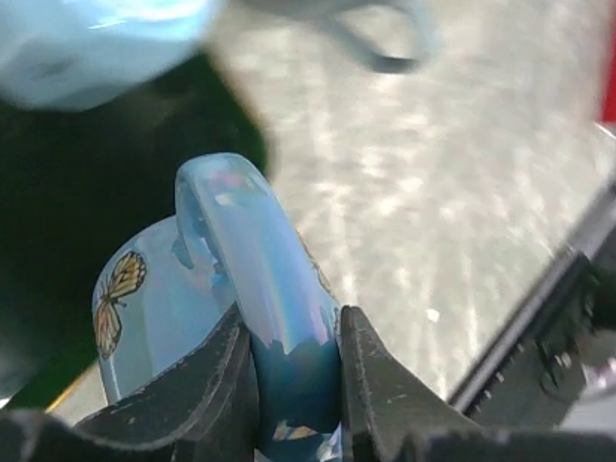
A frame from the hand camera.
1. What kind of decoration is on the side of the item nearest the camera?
It has an orange and black butterfly on it.
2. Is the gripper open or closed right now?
Closed around something
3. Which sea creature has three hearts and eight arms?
An octopus
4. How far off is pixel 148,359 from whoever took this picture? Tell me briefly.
Depth: 164 millimeters.
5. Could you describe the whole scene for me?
A dark gripper at the bottom of the view is pinching the curved handle of a shiny light blue mug. Another light blue piece with a handle is blurred at the top left, near a dark green or black surface. The rest is a mottled pale grey surface, with dark items along the right side and a bit of red in the upper right corner.
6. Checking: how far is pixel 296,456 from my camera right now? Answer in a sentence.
It's roughly 124 millimeters from the lens.
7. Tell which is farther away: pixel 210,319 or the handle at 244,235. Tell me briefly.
Looks like pixel 210,319.
